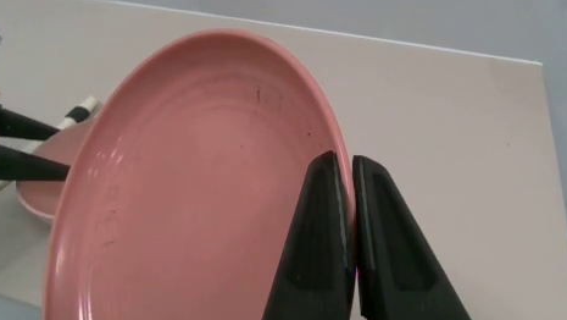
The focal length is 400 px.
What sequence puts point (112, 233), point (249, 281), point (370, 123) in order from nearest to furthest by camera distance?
point (249, 281) → point (112, 233) → point (370, 123)

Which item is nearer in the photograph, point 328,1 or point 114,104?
point 114,104

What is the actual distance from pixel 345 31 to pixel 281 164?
609 mm

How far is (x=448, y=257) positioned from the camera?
412 mm

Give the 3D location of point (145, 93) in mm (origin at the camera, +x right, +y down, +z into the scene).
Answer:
(-66, -32, 200)

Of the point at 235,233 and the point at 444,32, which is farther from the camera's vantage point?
the point at 444,32

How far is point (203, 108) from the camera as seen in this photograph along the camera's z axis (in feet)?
0.613

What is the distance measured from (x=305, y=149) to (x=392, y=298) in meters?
0.078

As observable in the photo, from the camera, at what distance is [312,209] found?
0.098m

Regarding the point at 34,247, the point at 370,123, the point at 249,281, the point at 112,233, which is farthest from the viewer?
the point at 370,123

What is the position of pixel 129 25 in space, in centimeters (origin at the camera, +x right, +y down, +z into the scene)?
(-29.5, -26.1, 81.4)

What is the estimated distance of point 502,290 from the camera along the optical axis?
0.379 metres

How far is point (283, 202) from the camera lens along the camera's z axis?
15.0cm

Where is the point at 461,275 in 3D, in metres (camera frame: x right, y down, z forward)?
(0.185, 0.119, 0.394)

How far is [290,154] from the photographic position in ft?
0.497

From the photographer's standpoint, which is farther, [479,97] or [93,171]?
[479,97]

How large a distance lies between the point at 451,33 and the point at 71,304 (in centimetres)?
63.8

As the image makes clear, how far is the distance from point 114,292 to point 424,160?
1.424 ft

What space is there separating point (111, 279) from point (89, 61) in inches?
25.03

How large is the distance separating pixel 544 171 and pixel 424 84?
0.215 metres

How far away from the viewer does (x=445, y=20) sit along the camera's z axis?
2.043ft

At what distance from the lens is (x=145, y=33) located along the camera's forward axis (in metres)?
0.784

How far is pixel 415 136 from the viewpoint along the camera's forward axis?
0.556 m
